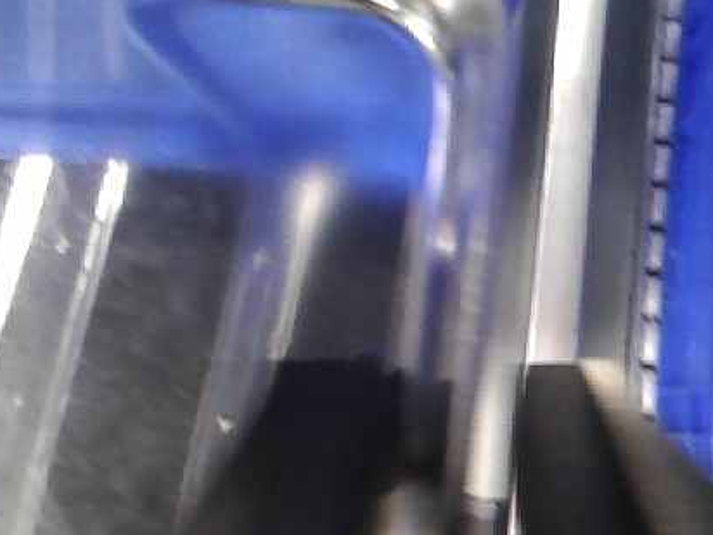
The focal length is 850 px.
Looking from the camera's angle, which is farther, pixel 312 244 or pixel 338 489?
pixel 312 244

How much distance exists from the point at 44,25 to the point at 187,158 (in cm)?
5.4

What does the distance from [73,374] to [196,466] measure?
0.044m

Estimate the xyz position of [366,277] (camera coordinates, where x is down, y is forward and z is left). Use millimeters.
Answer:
(3, 226, -3)

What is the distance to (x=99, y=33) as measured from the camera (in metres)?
0.217

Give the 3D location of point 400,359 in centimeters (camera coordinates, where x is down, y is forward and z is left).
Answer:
(2.2, 21.1, -1.1)

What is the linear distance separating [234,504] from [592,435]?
45 millimetres

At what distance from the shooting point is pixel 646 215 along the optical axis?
0.263 metres

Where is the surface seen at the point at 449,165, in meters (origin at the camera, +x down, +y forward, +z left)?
(-0.024, 0.204, -0.022)

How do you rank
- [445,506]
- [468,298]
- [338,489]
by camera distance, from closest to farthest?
[338,489] < [445,506] < [468,298]

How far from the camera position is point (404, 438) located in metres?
0.109

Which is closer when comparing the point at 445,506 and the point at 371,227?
the point at 445,506

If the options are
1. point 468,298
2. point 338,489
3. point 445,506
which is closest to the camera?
point 338,489

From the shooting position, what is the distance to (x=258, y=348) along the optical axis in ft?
0.777

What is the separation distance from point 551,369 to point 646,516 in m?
0.046

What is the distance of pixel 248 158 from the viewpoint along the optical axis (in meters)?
0.248

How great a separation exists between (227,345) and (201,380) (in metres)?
0.012

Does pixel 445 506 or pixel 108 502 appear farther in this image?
pixel 108 502

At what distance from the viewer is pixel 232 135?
0.246 m

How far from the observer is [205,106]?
24.1 cm

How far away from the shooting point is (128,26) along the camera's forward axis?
21.6 centimetres

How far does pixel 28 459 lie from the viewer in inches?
9.66

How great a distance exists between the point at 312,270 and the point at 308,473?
0.145 m
